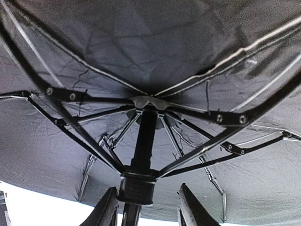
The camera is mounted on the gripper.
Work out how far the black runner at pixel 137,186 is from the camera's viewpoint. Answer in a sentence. The black runner at pixel 137,186 appears at a camera distance of 9.3 cm.
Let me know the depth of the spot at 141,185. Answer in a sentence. The scene depth at the spot at 141,185 is 9.3 cm.
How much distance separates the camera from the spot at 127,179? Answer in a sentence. The distance between the lens and the spot at 127,179 is 9.4 cm.
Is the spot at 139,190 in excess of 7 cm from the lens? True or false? true
